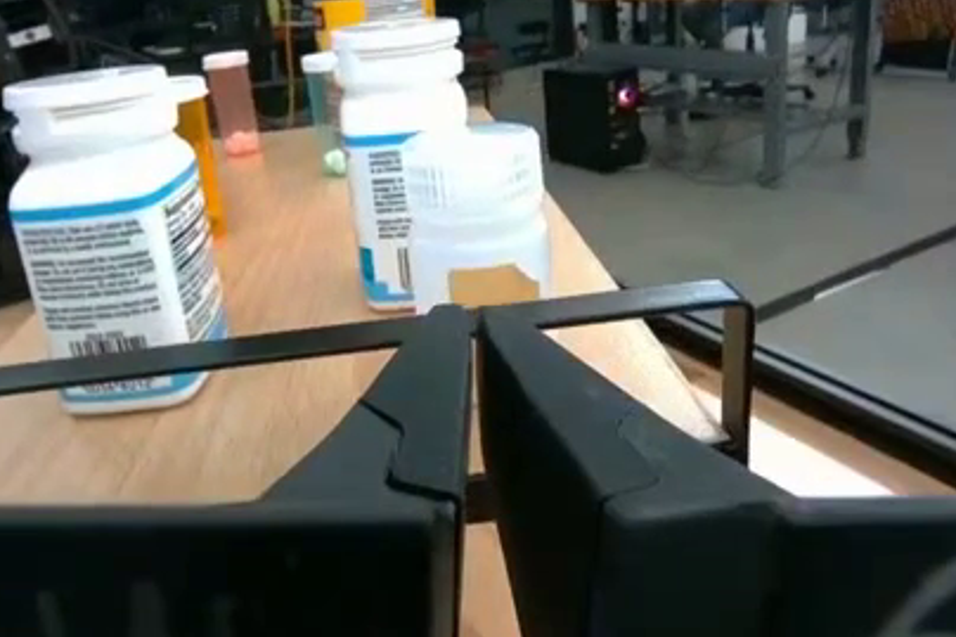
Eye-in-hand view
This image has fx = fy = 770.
Give me the width of the white cap at (x=472, y=164), please. [inches] approx. 1.0 inches
Please tell me the depth of the bottle at (x=110, y=204) as seen from the camera. [inches] approx. 8.1 inches
Tell me the distance from the camera to the white cap at (x=472, y=164). [inches] approx. 7.5 inches
Before I go further, how long is the white cap at (x=472, y=164)? [inches] approx. 1.4 inches
Distance of the white cap at (x=472, y=164) relative to the bottle at (x=110, y=204)? [inches] approx. 3.8 inches
